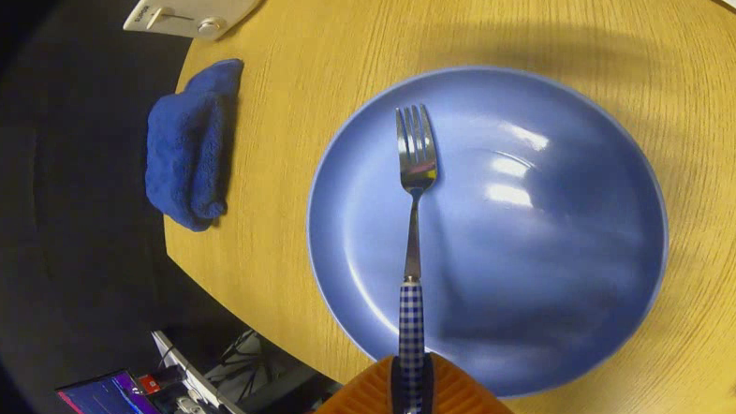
- real distance pixel <465, 413> to pixel <232, 388>: 197.2 centimeters
- nearer item, pixel <465, 413> vs pixel <590, 160>: pixel <465, 413>
- foreground pick, pixel <223, 150> vs pixel <572, 203>: pixel <572, 203>
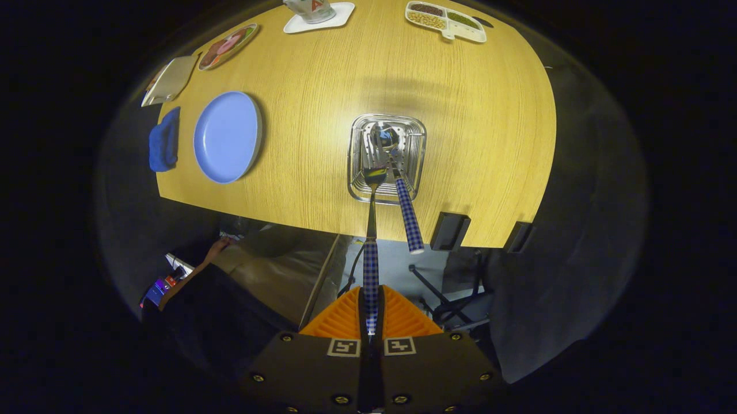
- real distance pixel <256, 176> to pixel <487, 299>: 105.5 centimeters
- nearer item, pixel <256, 176> vs pixel <262, 313>: pixel <262, 313>
- foreground pick, pixel <487, 299> vs pixel <504, 171>: pixel <504, 171>
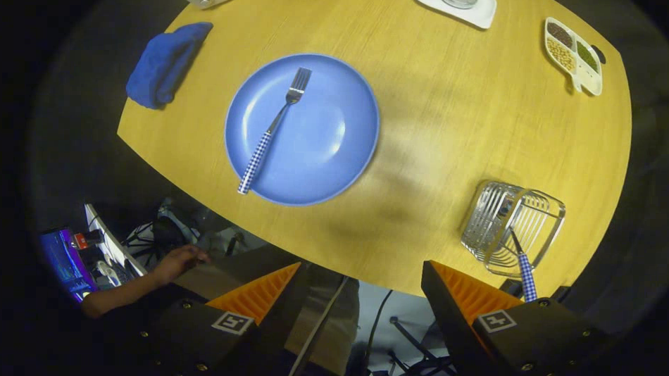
- real distance pixel <402, 289> to pixel <298, 243>: 17.7 centimeters
